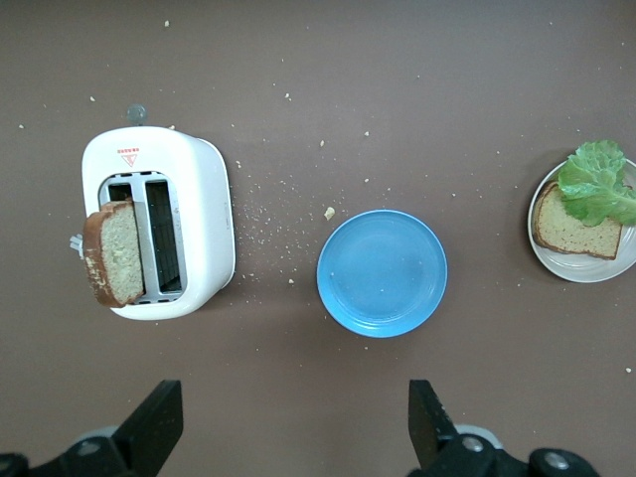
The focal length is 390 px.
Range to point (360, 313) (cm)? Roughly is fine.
61 centimetres
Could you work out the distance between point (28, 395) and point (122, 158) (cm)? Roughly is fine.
48 centimetres
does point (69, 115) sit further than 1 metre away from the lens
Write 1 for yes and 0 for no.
0
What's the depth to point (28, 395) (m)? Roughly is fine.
0.62 metres
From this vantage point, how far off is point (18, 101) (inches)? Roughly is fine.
22 inches
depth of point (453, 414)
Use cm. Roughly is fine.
64 centimetres
